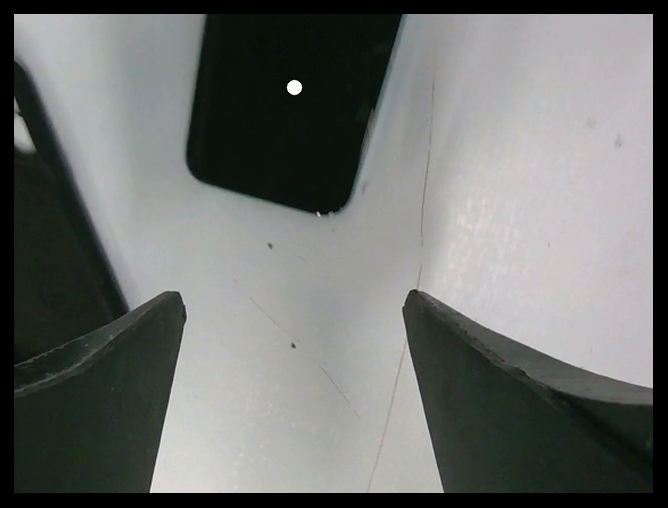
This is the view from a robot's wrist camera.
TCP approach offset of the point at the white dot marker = 7.9 cm
